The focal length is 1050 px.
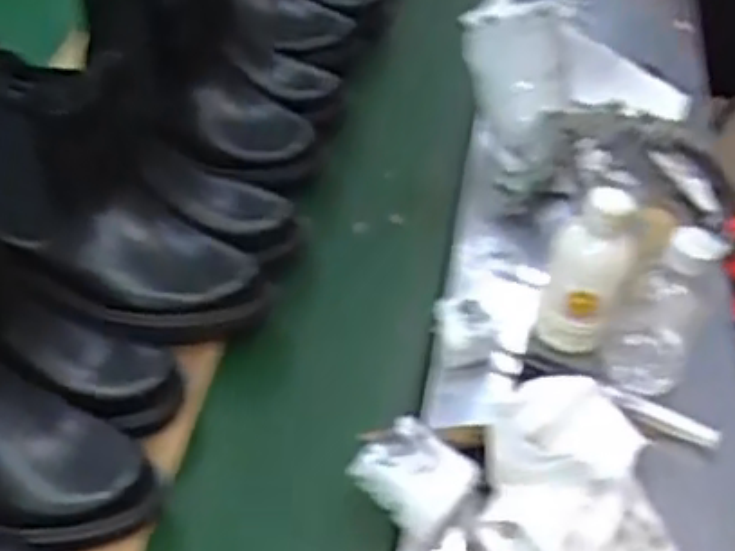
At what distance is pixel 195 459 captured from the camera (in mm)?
752

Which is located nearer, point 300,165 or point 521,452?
point 521,452

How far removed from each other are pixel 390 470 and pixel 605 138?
381mm

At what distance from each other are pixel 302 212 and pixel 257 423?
0.669 feet

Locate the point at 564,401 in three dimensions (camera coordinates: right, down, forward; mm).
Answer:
(130, 84, 694)

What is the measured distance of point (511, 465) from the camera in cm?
67.6

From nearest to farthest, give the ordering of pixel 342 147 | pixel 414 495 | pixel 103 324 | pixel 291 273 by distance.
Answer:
pixel 414 495 < pixel 103 324 < pixel 291 273 < pixel 342 147

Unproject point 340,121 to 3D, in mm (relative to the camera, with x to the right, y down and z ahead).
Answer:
(-26, -147, 1001)

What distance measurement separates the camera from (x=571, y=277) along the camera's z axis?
76.0cm

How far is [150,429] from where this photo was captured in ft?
2.36

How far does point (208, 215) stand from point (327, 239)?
109 mm

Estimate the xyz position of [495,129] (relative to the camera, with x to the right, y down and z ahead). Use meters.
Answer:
(0.118, -0.134, 0.957)

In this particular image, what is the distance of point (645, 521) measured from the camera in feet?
2.17

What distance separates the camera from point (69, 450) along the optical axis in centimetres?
67.5

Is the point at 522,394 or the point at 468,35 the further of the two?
the point at 468,35

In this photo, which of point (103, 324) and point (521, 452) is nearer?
point (521, 452)

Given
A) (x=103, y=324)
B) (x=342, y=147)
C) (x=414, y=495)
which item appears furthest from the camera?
(x=342, y=147)

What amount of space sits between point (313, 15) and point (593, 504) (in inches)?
25.55

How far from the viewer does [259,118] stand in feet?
3.10

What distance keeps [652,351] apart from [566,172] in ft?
0.64

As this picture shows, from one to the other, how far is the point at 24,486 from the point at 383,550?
22.6cm

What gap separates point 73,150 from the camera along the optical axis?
0.78 m

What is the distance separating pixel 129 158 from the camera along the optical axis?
79.6 centimetres
